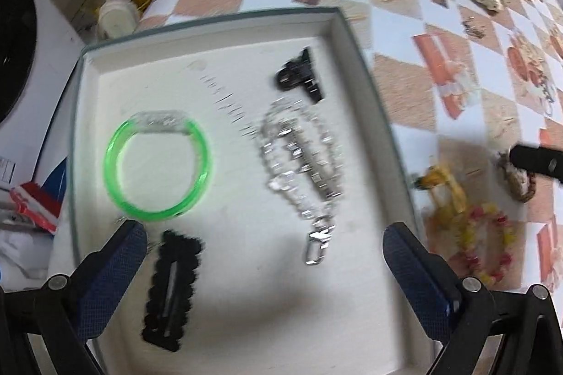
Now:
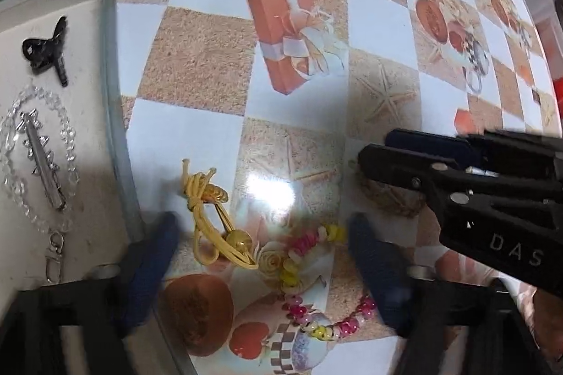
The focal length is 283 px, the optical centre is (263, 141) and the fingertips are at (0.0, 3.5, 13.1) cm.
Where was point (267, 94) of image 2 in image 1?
[445, 119]
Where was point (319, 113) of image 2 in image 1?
[472, 132]
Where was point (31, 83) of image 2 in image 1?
[282, 96]
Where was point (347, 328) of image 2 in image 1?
[497, 276]
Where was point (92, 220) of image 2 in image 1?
[355, 207]
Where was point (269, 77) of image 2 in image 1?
[444, 107]
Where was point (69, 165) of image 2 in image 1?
[336, 163]
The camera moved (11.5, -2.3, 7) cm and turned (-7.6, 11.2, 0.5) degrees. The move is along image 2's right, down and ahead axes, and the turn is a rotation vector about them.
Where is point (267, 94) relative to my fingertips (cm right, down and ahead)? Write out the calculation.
Same point in image 1: (445, 119)
Lens distortion: too large to triangulate
Depth by eye ≈ 16.4 cm
Right of the camera = (x − centre x) × depth ÷ focal length = (267 − 263) × 16.4 ÷ 283 = 0.2 cm
Down from the camera = (y − centre y) × depth ÷ focal length = (94 − 141) × 16.4 ÷ 283 = -2.7 cm
From the fingertips = (right, down, depth) − fingertips = (0.2, -2.7, 16.4) − (0.0, 3.5, 13.1) = (0.2, -6.2, 3.3) cm
If I closed now, would that point be between the fingertips? no
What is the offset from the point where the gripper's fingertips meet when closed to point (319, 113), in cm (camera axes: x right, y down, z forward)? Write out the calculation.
Same point in image 1: (472, 132)
Lens distortion: too large to triangulate
Depth by eye ≈ 16.8 cm
Right of the camera = (x − centre x) × depth ÷ focal length = (319 − 263) × 16.8 ÷ 283 = 3.3 cm
Down from the camera = (y − centre y) × depth ÷ focal length = (113 − 141) × 16.8 ÷ 283 = -1.7 cm
From the fingertips = (right, down, depth) − fingertips = (3.3, -1.7, 16.8) − (0.0, 3.5, 13.1) = (3.3, -5.2, 3.7) cm
If I closed now, would that point be between the fingertips? no
